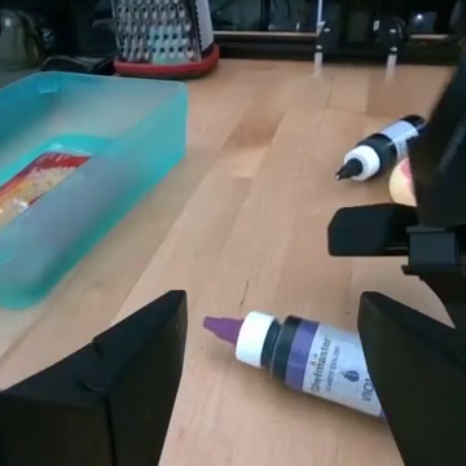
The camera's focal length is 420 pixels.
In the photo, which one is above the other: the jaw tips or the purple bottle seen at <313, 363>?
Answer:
the jaw tips
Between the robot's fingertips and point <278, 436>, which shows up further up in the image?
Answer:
the robot's fingertips
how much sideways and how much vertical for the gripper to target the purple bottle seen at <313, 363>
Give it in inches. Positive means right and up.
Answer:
(1.1, -2.8)
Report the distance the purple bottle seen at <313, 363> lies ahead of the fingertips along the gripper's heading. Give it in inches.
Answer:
2.9
